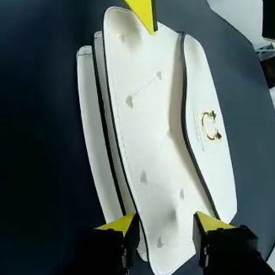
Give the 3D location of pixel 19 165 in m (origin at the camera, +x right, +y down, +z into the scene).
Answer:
(-0.090, 0.019, 0.112)

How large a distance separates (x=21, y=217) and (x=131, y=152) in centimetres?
9.9

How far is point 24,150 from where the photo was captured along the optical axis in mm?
116

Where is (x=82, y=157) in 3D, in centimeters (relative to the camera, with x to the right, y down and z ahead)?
(-4.5, 1.6, 14.1)

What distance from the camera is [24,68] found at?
12.4 cm

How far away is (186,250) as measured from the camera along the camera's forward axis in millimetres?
112

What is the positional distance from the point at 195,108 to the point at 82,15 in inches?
6.41

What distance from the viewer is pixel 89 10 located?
0.550ft

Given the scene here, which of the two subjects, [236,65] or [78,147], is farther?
[236,65]

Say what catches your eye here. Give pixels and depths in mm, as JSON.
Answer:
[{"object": "gold clasp", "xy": [208, 126], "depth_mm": 146}]

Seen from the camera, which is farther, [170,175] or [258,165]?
[258,165]

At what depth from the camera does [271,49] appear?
2013mm

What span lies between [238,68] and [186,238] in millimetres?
410

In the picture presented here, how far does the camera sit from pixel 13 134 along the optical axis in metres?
0.11

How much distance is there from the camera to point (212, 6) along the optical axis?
372 mm

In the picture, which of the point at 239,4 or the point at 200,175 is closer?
the point at 200,175

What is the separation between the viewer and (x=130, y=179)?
0.10m

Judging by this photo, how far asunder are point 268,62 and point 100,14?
10.225 feet
